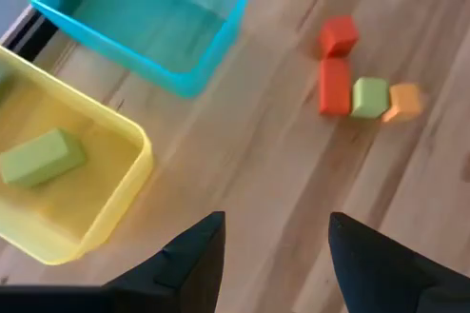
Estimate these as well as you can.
Reading the scene left to right like a line of text, which comes first, the green block at (37, 161) or the orange block at (335, 77)? the green block
In a pixel editor, which arrow, left or right, would you hold to drag a marker placed on the green block at (37, 161) over to the orange block at (335, 77)? right
